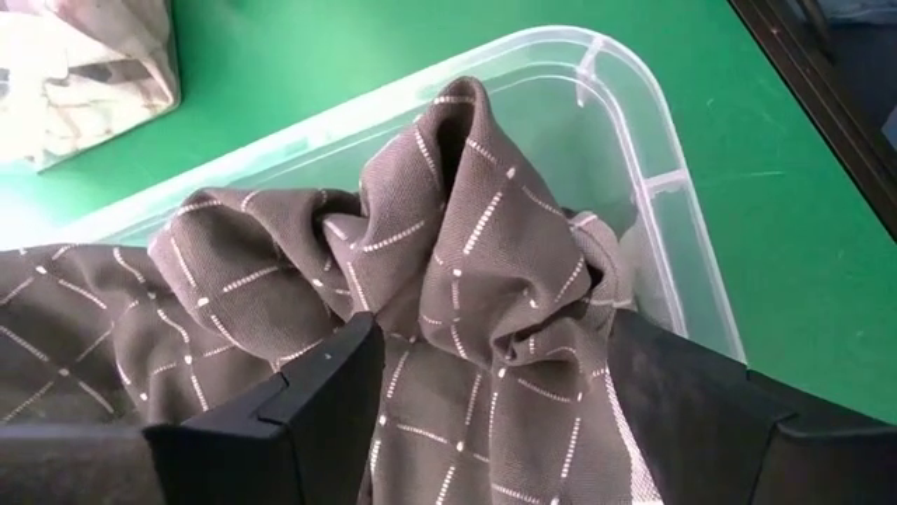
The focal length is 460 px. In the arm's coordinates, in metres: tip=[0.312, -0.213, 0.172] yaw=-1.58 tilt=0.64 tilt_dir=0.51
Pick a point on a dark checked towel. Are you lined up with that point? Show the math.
Dark checked towel: pixel (463, 267)
Going straight down, the gripper lands at: (528, 339)
Offset right in the picture: about -0.012 m
Offset up in the picture: about 0.020 m
Picture right, in the arm's axes = (cos(yaw), sin(yaw)) = (cos(-1.58), sin(-1.58)) = (-0.009, -1.000)
Picture up, in the arm's axes = (-sin(yaw), cos(yaw)) = (1.000, -0.009)
Move = offset right * picture right + offset up * picture up = -0.012 * (-0.009, -1.000) + 0.020 * (1.000, -0.009) = (0.020, 0.012) m
New position = tip + move = (0.312, -0.213) + (0.020, 0.012) = (0.332, -0.201) m
Distance to move = sqrt(0.020^2 + 0.012^2) = 0.023 m
Lined up (within 0.02 m)? 0.023 >= 0.02, so no
